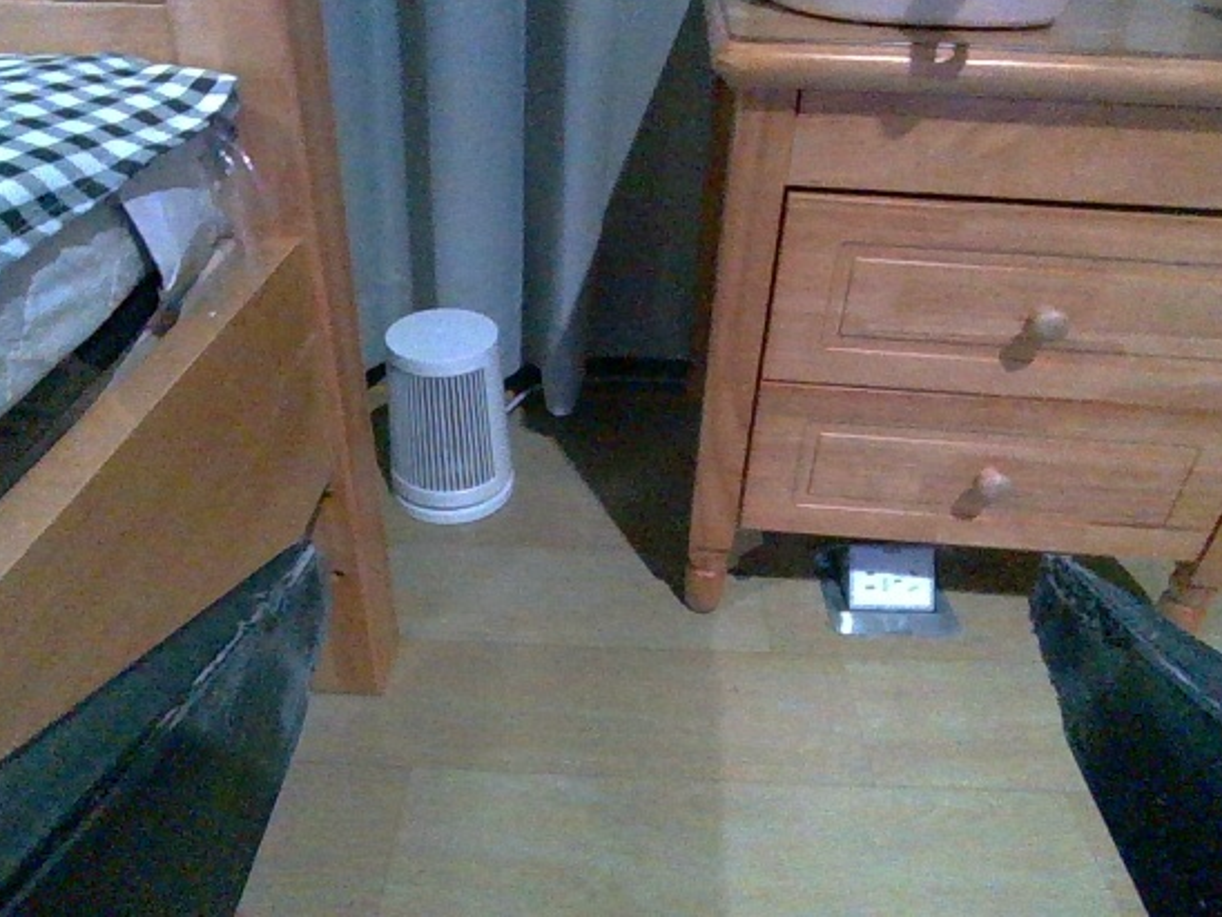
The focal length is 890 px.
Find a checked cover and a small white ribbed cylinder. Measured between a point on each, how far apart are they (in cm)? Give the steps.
Checked cover: pixel (23, 123), depth ≈ 36.6 cm
Small white ribbed cylinder: pixel (449, 413), depth ≈ 88.9 cm
Offset across the image ≈ 15.9 cm
Depth offset = 88.9 - 36.6 = 52.3 cm
Distance = sqrt(offset across the image^2 + depth offset^2) = sqrt(15.9^2 + 52.3^2) = 54.7 cm
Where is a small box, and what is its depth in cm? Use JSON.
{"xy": [888, 583], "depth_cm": 83.8}
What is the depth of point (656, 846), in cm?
65.1
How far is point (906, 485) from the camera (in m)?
0.745
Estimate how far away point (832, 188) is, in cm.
61.4
